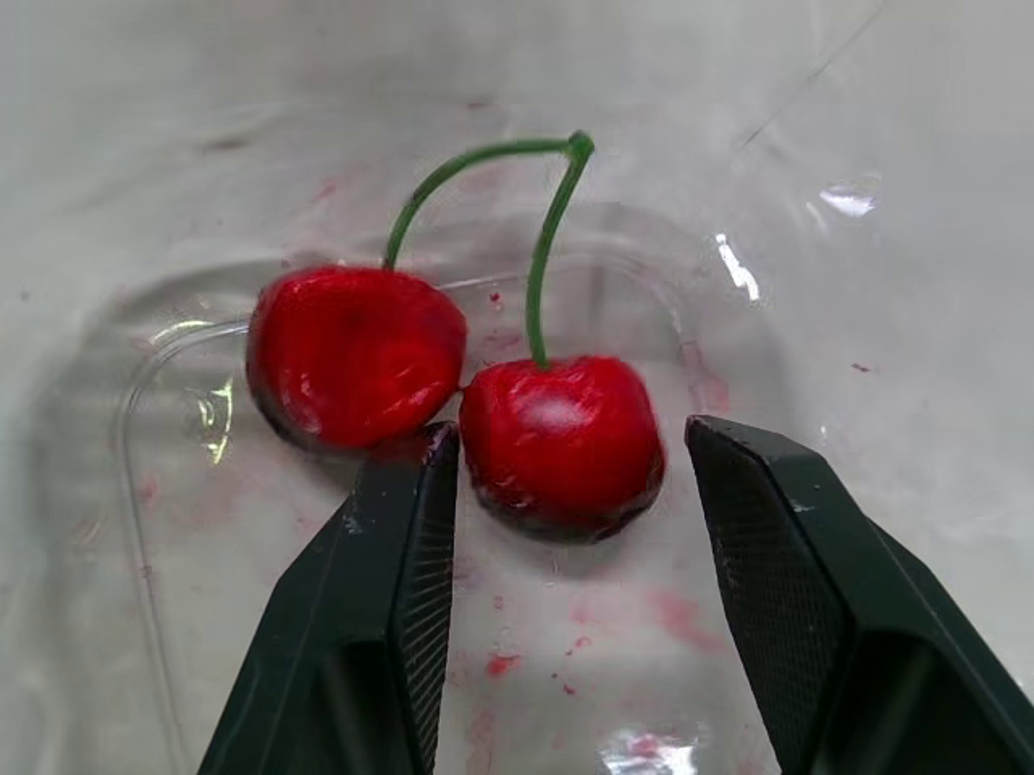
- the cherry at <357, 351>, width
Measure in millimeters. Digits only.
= 34
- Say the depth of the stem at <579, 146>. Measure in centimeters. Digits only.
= 11.5
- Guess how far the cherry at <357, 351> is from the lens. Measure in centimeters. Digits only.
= 9.8
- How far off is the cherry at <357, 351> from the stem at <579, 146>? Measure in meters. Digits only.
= 0.055
